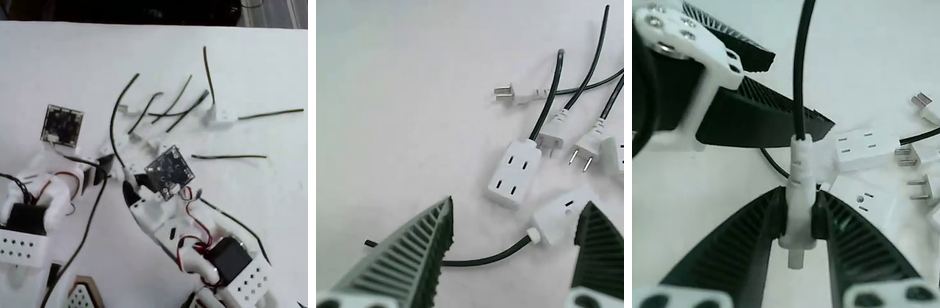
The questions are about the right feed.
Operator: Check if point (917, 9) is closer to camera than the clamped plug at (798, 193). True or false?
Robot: False
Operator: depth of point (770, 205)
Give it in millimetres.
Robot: About 118 millimetres
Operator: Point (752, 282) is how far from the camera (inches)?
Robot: About 3.6 inches
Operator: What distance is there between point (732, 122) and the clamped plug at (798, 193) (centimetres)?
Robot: About 3.8 centimetres
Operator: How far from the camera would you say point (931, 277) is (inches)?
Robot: About 8.7 inches
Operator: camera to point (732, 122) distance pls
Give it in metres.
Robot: About 0.125 metres
